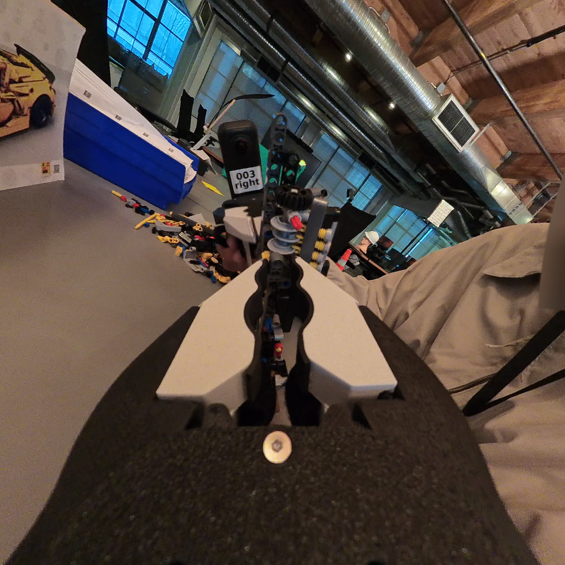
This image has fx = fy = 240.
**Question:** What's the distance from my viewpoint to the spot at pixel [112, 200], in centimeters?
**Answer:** Roughly 39.5 cm from the viewpoint.

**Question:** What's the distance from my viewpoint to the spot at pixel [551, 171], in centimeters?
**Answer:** Roughly 328.9 cm from the viewpoint.

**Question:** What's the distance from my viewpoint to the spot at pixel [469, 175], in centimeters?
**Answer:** Roughly 379.5 cm from the viewpoint.

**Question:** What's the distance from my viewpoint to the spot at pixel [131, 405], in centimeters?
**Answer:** Roughly 6.1 cm from the viewpoint.

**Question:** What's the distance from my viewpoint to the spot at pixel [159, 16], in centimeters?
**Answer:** Roughly 471.8 cm from the viewpoint.

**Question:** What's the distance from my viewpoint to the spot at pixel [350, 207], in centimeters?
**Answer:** Roughly 152.2 cm from the viewpoint.

